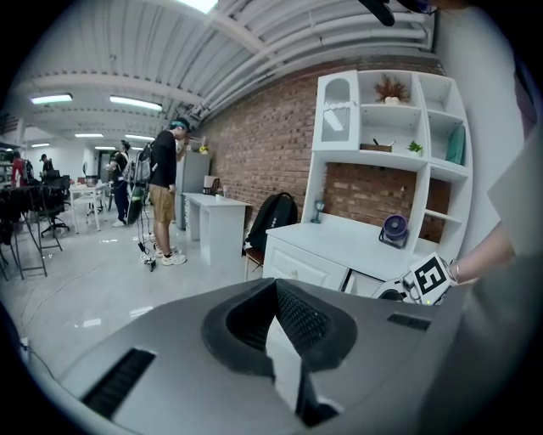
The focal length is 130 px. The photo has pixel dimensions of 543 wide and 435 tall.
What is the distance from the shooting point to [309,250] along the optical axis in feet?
1.623

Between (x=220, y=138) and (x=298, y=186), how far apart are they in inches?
79.01

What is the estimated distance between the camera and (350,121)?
0.609 metres

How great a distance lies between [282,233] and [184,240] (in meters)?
1.933

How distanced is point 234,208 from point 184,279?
91.9cm

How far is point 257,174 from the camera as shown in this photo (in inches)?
62.10

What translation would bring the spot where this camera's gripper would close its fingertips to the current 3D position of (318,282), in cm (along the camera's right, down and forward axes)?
(17.2, 21.3, 35.2)

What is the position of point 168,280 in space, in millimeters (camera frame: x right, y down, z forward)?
(-1008, 627, 954)

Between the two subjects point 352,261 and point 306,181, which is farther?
point 306,181

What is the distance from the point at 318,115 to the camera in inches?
28.98

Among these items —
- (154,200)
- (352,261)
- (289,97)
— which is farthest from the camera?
(289,97)

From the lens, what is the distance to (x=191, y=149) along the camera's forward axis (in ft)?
7.671

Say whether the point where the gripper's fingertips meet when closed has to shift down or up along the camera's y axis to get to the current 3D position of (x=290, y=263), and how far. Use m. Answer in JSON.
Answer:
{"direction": "down", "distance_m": 0.162}

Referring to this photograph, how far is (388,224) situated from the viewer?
64.0 cm

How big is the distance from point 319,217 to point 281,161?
0.765m

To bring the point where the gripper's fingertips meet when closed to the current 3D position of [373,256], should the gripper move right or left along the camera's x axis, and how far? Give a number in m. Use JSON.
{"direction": "right", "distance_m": 0.432}

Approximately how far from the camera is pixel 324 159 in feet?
3.083

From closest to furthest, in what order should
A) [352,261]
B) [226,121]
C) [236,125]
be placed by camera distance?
[352,261] < [236,125] < [226,121]

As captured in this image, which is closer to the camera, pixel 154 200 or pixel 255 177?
pixel 154 200

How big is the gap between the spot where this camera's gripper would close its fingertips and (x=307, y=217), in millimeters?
855

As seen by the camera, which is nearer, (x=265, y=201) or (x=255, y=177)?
(x=265, y=201)

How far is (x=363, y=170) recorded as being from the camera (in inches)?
33.71

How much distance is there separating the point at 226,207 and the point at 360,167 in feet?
4.350

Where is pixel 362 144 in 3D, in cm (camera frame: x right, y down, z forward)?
(57.1, -45.3, 66.1)

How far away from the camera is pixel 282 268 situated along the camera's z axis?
581 millimetres

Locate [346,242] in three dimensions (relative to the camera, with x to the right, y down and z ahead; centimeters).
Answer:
(37.8, 13.9, 60.3)

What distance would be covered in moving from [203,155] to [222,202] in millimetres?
1444
